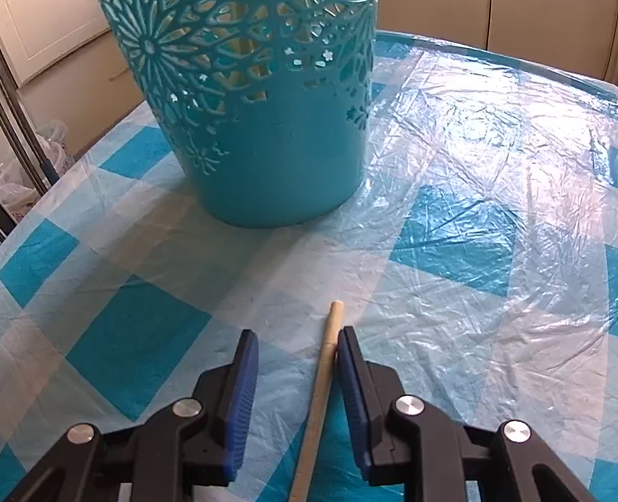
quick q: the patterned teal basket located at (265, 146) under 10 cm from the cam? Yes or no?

no

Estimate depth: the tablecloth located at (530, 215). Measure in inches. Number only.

6.2

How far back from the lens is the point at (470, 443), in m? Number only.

0.069

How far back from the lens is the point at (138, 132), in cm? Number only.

25.5

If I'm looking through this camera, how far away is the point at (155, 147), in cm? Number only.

23.4

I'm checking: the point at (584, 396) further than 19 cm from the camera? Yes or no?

no

